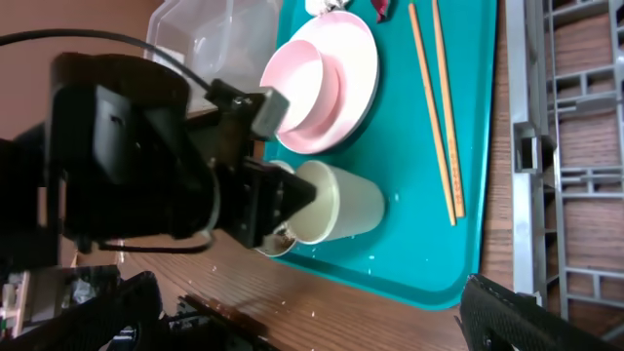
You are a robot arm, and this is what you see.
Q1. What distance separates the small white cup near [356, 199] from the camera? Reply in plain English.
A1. Somewhere near 30 cm.

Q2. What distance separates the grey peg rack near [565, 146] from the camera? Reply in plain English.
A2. Somewhere near 24 cm.

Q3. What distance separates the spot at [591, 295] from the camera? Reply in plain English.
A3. Somewhere near 22 cm.

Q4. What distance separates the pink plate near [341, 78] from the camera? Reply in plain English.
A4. Somewhere near 39 cm.

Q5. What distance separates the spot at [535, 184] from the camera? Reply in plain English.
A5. Somewhere near 18 cm.

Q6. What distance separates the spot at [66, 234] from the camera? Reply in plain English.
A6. Somewhere near 19 cm.

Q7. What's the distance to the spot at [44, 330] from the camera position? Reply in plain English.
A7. Approximately 6 cm.

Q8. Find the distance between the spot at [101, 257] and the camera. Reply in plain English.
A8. About 92 cm.

